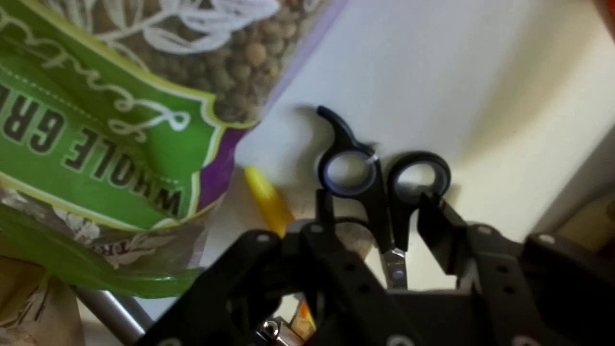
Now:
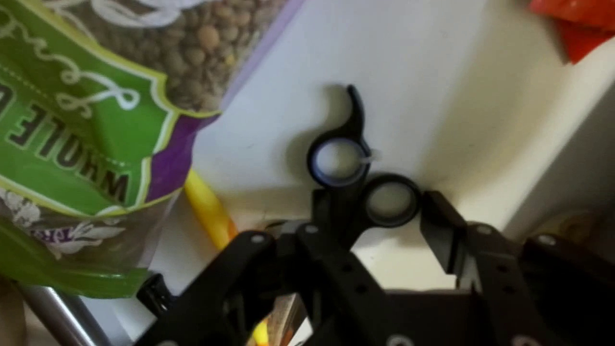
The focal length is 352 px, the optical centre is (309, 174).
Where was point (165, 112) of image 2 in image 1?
[213, 128]
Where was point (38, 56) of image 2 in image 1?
[91, 87]
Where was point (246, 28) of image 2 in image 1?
[291, 39]
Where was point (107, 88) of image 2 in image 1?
[161, 113]
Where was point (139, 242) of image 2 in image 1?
[188, 246]
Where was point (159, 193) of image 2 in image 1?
[207, 202]
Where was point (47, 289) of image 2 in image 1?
[103, 292]
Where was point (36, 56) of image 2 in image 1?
[89, 87]
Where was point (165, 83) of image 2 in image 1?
[214, 102]
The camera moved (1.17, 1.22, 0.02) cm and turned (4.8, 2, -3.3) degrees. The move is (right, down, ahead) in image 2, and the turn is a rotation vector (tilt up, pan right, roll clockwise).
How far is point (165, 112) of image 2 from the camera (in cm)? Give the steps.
In image 1: (213, 128)
Lens distortion: small
Without the rotation = (213, 128) rotated by (-4.8, -2, 3.3) degrees = (202, 152)
Disparity in y = 152 - 112 = 40 px
Pixels from centre = 152 - 174 = -22 px
Depth = (focal length × move down - pixels from centre × move ahead) / disparity = (352 × 1.22 - (-22) × 0.02) / 40 = (429.44 - (-0.44)) / 40 = 429.88 / 40 = 10.7 cm
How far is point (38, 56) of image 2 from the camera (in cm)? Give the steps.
In image 1: (91, 87)
Lens distortion: small
Without the rotation = (91, 87) rotated by (-4.8, -2, 3.3) degrees = (83, 103)
Disparity in y = 103 - 56 = 47 px
Pixels from centre = 103 - 174 = -71 px
Depth = (focal length × move down - pixels from centre × move ahead) / disparity = (352 × 1.22 - (-71) × 0.02) / 47 = (429.44 - (-1.42)) / 47 = 430.86 / 47 = 9.2 cm
